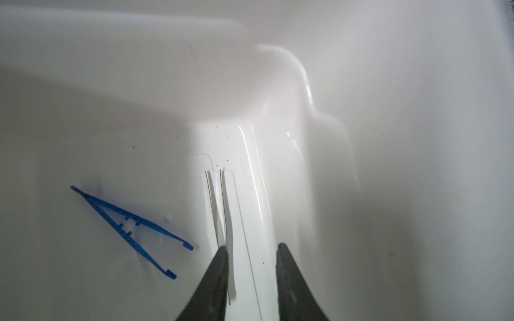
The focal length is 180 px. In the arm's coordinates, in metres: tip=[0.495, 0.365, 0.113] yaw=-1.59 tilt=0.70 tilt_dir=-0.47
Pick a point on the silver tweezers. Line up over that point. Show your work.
Silver tweezers: pixel (224, 208)
Where the gripper would land: (215, 221)
Gap right in the image: about 0.009 m
Gap up in the image: about 0.011 m
Image right, in the arm's axes = (cos(yaw), sin(yaw)) = (cos(-1.59), sin(-1.59)) = (-0.019, -1.000)
Image up, in the arm's axes = (-sin(yaw), cos(yaw)) = (1.000, -0.019)
Move = gap right * image right + gap up * image up = 0.009 * (-0.019, -1.000) + 0.011 * (1.000, -0.019) = (0.011, -0.009) m
Target = tip + move = (0.495, 0.365) + (0.011, -0.009) = (0.506, 0.356) m
Distance to move = sqrt(0.011^2 + (-0.009)^2) = 0.014 m
Lined up before moving (within 0.02 m)? 0.014 < 0.02, so yes
